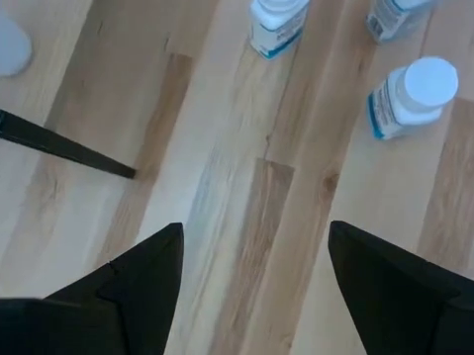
Left or right: in which direction does the cap at (431, 79) need to move to be horizontally centred, with the camera kept still?
Answer: left
would moving the small pale-capped medicine bottle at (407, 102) left put more distance between it and the gripper? True or false?
Answer: False.
Would a 0.2 m advance along the gripper axis leave the fingertips short of the level of the cap at (431, 79)? True or false?
Answer: False.
